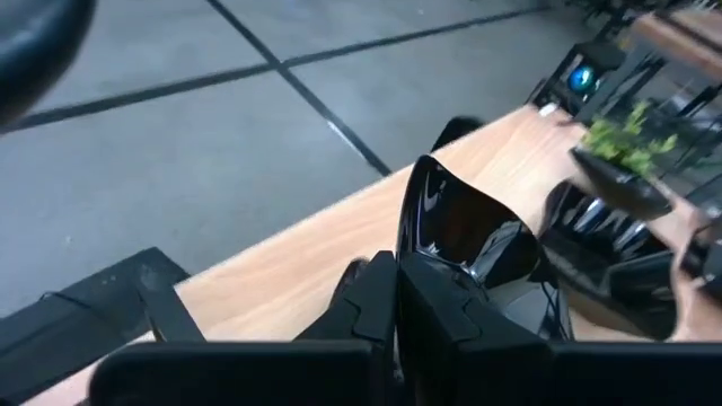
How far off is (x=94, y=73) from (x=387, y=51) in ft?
5.398

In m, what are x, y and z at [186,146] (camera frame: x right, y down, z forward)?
(-0.722, -0.248, 1.487)

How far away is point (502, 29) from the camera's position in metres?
3.215

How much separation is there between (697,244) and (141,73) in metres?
2.020

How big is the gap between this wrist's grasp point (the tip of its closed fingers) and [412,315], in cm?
2.5

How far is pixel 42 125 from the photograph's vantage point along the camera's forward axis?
136.4 centimetres

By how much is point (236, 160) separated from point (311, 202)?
1.188 ft

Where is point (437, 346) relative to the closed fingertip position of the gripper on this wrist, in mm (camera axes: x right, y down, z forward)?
(4, 7, -42)

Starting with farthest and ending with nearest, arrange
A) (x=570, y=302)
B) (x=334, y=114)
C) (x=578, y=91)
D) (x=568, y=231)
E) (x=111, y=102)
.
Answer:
(x=578, y=91) > (x=334, y=114) > (x=111, y=102) > (x=568, y=231) > (x=570, y=302)

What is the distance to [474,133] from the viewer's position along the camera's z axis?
1.089 ft

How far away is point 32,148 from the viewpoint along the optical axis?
1292mm

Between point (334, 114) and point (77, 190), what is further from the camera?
point (334, 114)

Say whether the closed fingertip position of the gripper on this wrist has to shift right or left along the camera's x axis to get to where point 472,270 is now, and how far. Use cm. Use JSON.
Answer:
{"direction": "right", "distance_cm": 3.1}

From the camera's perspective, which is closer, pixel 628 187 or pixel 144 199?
pixel 628 187

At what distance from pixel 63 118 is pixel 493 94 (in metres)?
2.342

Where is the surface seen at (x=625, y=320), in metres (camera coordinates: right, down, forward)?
(0.149, 0.065, 0.206)

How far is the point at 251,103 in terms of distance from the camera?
175.7cm

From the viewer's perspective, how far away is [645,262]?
0.799ft

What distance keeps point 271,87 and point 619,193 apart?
1.811m

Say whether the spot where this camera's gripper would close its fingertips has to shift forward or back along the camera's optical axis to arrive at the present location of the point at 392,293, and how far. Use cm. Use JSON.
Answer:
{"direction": "back", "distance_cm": 3.2}

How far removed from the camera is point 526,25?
11.370 feet

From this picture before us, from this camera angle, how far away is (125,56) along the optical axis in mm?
1714

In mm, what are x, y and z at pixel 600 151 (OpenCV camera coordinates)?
(255, -59, 390)

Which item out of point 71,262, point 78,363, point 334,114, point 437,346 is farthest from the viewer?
point 334,114

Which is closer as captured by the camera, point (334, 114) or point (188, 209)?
point (188, 209)

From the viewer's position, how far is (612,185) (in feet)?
1.012

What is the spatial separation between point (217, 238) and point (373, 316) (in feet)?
4.310
